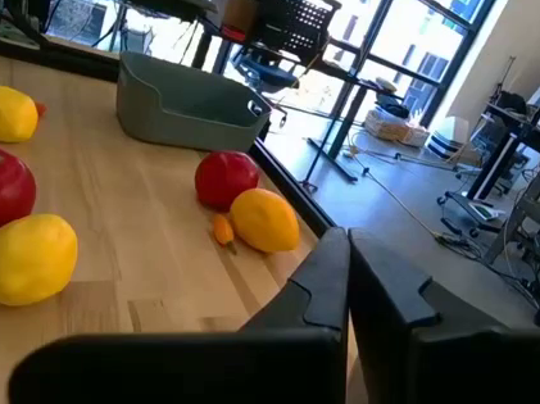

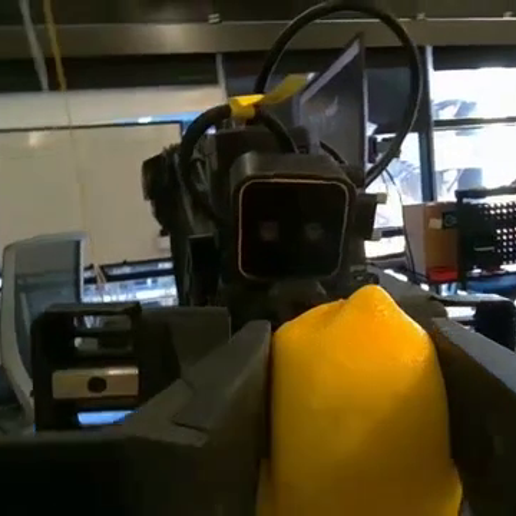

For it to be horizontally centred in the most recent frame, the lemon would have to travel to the left.
